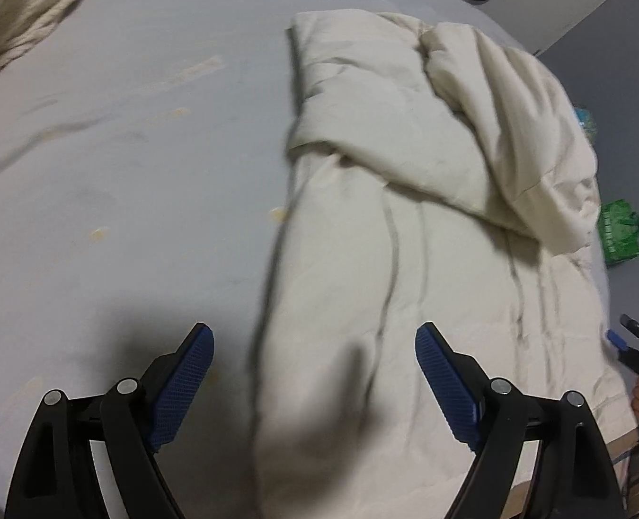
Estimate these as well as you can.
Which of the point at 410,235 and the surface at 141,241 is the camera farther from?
point at 410,235
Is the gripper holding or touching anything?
The gripper's fingers are open and nothing is held between them.
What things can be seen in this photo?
There is a folded cream quilted cloth, a pale grey sheet-like surface, a green packet-like item at the right edge, part of another cloth in the top left corner, and black gripper fingers with blue pads.
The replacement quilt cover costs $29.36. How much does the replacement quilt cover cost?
The replacement quilt cover costs $29.36.
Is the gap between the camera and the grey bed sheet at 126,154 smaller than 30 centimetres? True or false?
true
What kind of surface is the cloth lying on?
It is lying on a pale grey, sheet-like surface with a few small yellowish marks.
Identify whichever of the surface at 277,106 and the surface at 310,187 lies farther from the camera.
surface at 277,106
